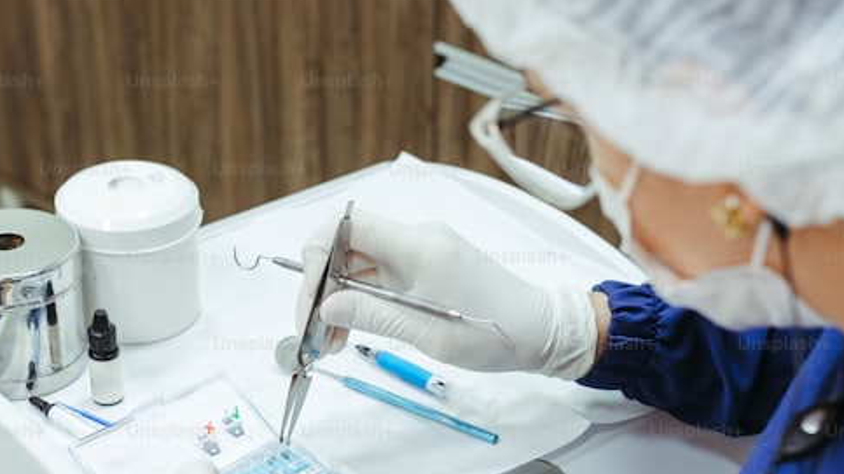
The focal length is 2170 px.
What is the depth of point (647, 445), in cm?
140.4
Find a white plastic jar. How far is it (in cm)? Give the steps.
Position in the image: (137, 245)
Endpoints: (114, 163), (165, 338)
Span in the image = sqrt((165 - 114)**2 + (338 - 163)**2) = 182 px
Actual span ~ 11.7 cm
Depth = focal length * actual span / span in the image = 2170 * 11.7 / 182 = 139.5 cm
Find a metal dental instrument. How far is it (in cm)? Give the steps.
Position in the image: (401, 298)
Endpoints: (266, 257), (514, 341)
Span in the image = sqrt((514 - 266)**2 + (341 - 257)**2) = 262 px
Actual span ~ 16.6 cm
Depth = focal length * actual span / span in the image = 2170 * 16.6 / 262 = 137.5 cm
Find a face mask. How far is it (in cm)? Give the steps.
Position in the image: (713, 285)
Endpoints: (589, 177), (816, 327)
Span in the image = sqrt((816 - 589)**2 + (327 - 177)**2) = 272 px
Actual span ~ 14.0 cm
Depth = focal length * actual span / span in the image = 2170 * 14.0 / 272 = 111.7 cm
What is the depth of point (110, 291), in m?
1.393
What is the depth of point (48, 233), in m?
1.370
